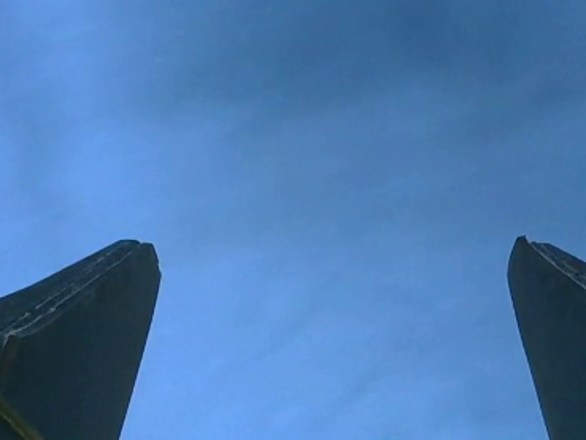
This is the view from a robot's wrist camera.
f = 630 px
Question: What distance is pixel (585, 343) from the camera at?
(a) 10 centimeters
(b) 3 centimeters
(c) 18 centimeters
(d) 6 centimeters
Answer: a

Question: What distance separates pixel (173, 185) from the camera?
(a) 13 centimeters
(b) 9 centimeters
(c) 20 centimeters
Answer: c

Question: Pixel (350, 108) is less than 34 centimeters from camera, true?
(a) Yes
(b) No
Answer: a

